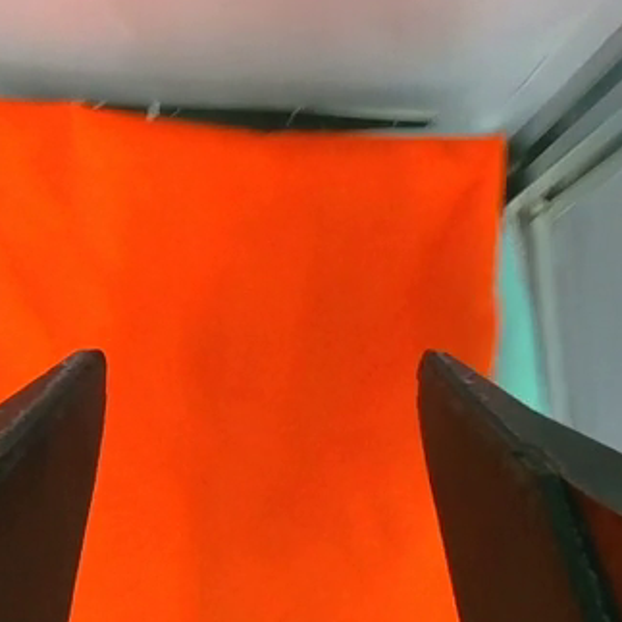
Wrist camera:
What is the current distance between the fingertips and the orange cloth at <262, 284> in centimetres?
Around 12.9 centimetres, I'd say.
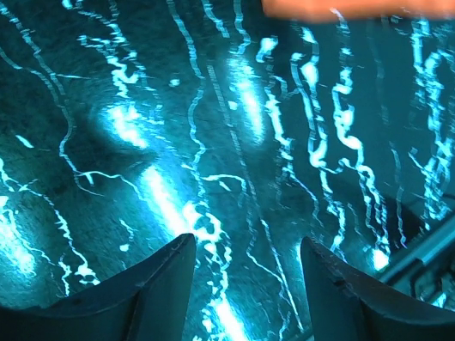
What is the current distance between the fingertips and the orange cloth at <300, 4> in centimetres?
Around 20.0 centimetres, I'd say.
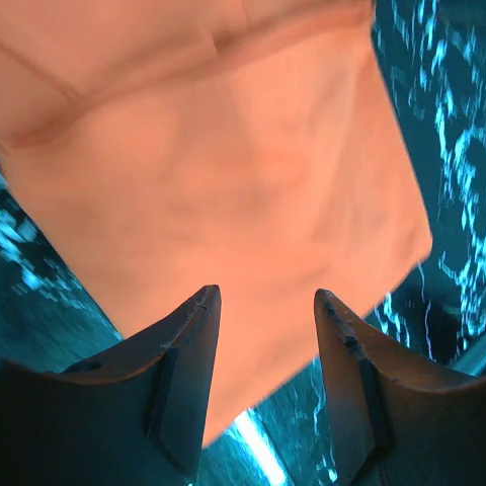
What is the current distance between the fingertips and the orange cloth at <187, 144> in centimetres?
Around 9.8 centimetres, I'd say.
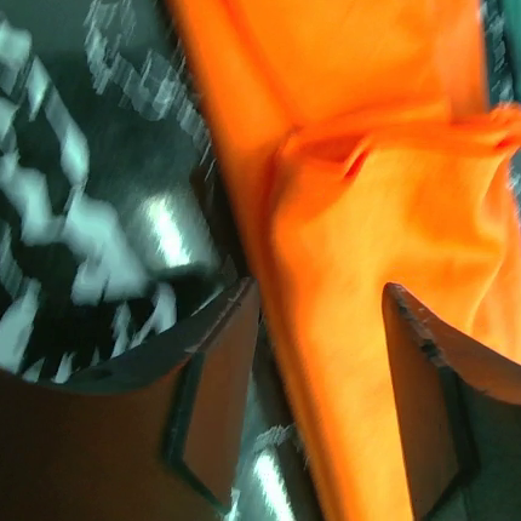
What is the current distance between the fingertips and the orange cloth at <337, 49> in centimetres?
Around 9.6 centimetres, I'd say.
